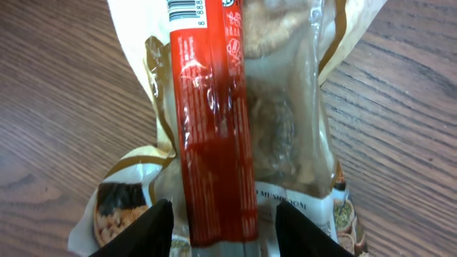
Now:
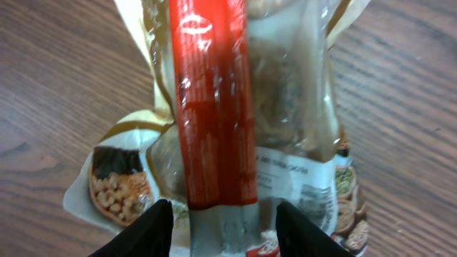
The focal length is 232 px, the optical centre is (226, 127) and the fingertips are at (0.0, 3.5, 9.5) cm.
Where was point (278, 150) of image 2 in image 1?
[277, 185]
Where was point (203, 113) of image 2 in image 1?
[205, 153]
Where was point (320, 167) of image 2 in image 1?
[319, 203]
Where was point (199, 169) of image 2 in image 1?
[201, 207]
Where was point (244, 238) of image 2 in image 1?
out of view
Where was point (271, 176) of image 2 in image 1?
[271, 210]
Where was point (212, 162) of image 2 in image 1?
[214, 200]
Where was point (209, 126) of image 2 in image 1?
[210, 165]
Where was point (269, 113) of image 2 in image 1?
[267, 149]
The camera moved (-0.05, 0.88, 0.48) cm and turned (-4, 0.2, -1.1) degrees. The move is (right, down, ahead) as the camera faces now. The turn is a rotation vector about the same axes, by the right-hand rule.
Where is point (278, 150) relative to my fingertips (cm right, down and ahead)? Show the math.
In image 1: (277, 185)
Lens distortion: small
With the camera's turn undone = (277, 185) rotated by (4, -0.2, 1.1) degrees = (274, 169)
Parallax in y = 169 - 150 = 19 px
Pixels from centre = 169 - 127 = 42 px
Depth = (focal length × move down - pixels from centre × move ahead) / parallax = (232 × 0.88 - 42 × 0.48) / 19 = (204.16 - 20.16) / 19 = 184 / 19 = 9.7 cm
Right of the camera = (x - centre x) × depth / focal length = (278 - 226) × 9.7 / 232 = 2.2 cm
Down from the camera = (y - centre y) × depth / focal length = (150 - 127) × 9.7 / 232 = 1.0 cm
Offset = (right, down, depth) - fingertips = (2.2, 1.0, 9.7) - (0.0, 3.5, 9.5) = (2.2, -2.5, 0.2) cm
Between the fingers? no
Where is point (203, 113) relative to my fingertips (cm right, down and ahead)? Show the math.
In image 1: (205, 153)
Lens distortion: small
With the camera's turn undone = (205, 153) rotated by (4, -0.2, 1.1) degrees = (204, 136)
Parallax in y = 136 - 113 = 23 px
Pixels from centre = 136 - 127 = 9 px
Depth = (focal length × move down - pixels from centre × move ahead) / parallax = (232 × 0.88 - 9 × 0.48) / 23 = (204.16 - 4.32) / 23 = 199.84 / 23 = 8.7 cm
Right of the camera = (x - centre x) × depth / focal length = (203 - 226) × 8.7 / 232 = -0.9 cm
Down from the camera = (y - centre y) × depth / focal length = (113 - 127) × 8.7 / 232 = -0.5 cm
Offset = (right, down, depth) - fingertips = (-0.9, -0.5, 8.7) - (0.0, 3.5, 9.5) = (-0.9, -4.0, -0.8) cm
Between the fingers? no
